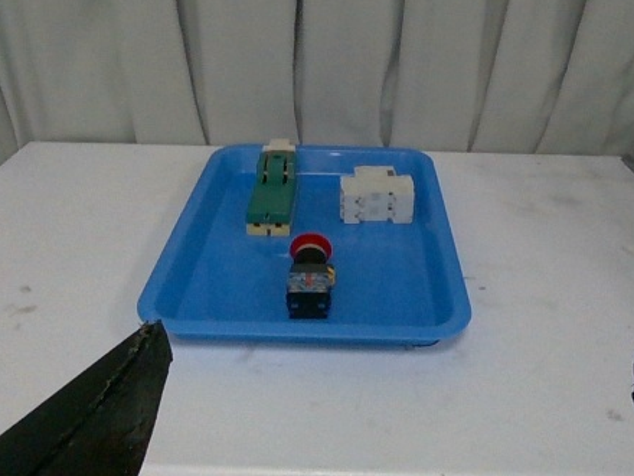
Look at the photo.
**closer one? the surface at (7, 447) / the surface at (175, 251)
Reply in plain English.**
For the surface at (7, 447) versus the surface at (175, 251), closer to the camera is the surface at (7, 447).

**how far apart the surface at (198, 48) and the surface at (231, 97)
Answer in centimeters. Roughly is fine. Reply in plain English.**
Straight-line distance, the surface at (198, 48) to the surface at (231, 97): 7 cm.

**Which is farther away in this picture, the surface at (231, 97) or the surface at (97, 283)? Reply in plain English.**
Of the pair the surface at (231, 97) and the surface at (97, 283), the one farther out is the surface at (231, 97).

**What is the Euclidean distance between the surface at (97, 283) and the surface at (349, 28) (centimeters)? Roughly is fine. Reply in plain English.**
The distance separating the surface at (97, 283) and the surface at (349, 28) is roughly 39 cm.

